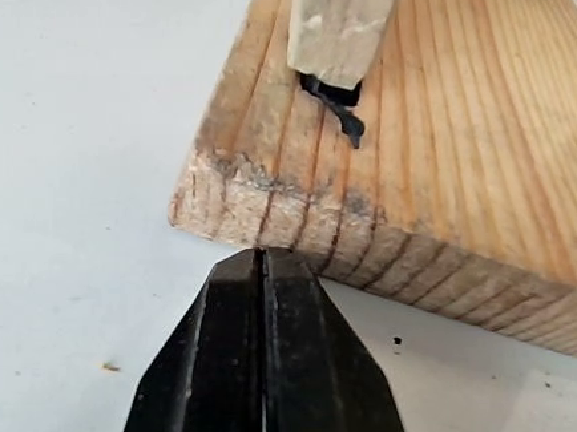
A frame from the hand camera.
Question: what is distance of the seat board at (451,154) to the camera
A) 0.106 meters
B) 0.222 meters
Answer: A

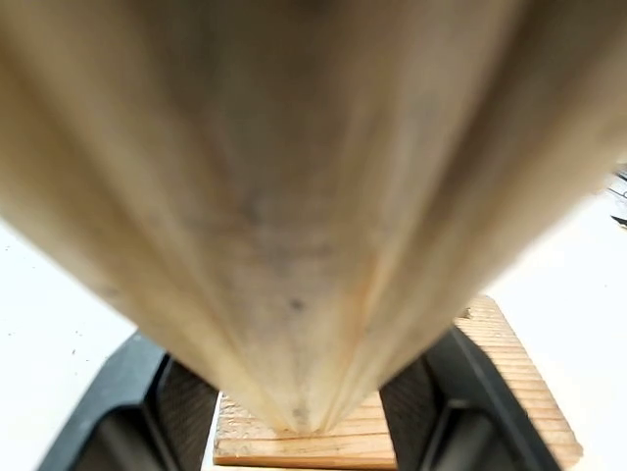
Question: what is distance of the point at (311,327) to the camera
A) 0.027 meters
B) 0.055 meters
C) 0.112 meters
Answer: B

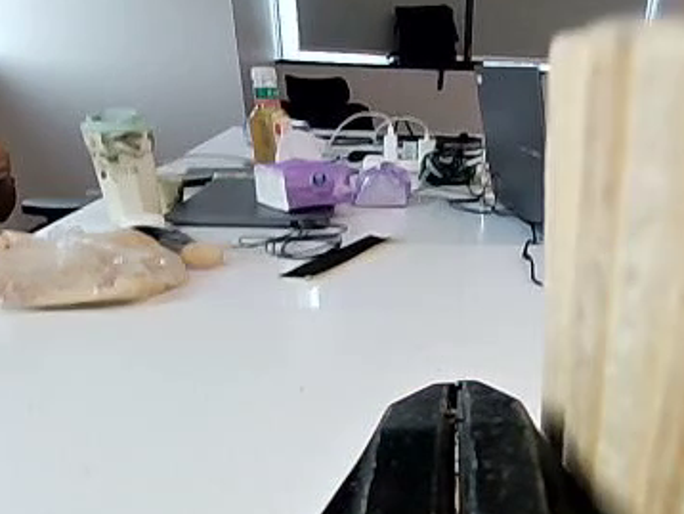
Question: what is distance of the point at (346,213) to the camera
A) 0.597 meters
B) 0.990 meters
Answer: B

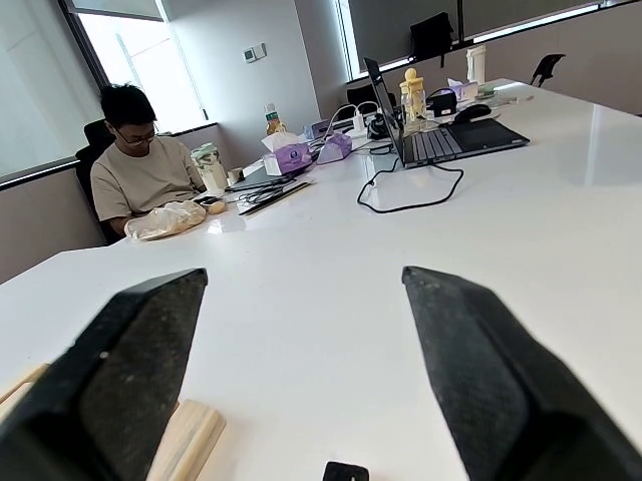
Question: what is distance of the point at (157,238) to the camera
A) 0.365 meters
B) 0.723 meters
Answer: B

